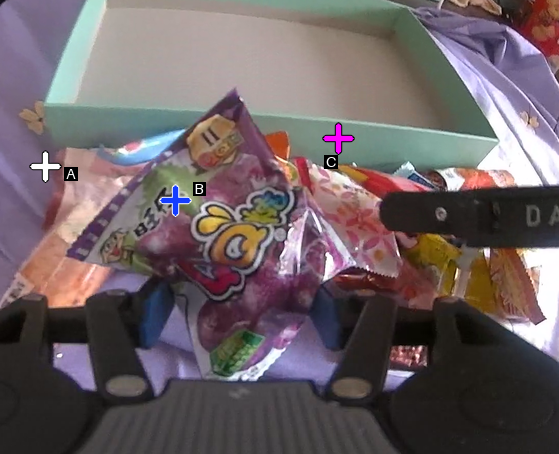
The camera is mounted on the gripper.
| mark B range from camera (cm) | 13.2 |
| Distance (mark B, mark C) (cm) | 17.2 |
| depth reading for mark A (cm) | 23.1 |
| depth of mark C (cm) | 27.4 |
